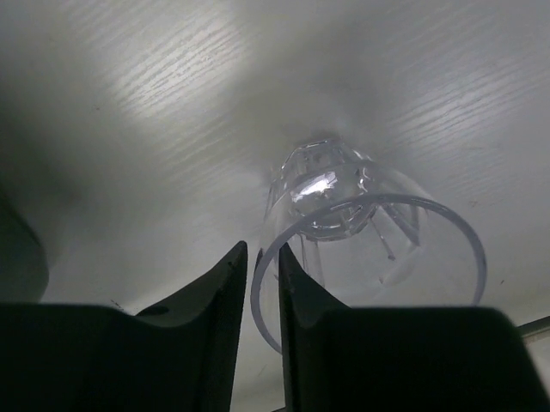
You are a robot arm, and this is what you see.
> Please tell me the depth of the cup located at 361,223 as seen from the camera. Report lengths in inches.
7.9
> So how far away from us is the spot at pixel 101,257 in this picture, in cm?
21.5
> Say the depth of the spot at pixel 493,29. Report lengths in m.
0.160
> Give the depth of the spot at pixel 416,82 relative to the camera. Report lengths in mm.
171
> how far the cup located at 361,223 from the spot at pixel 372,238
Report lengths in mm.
15
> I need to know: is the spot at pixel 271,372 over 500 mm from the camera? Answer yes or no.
no
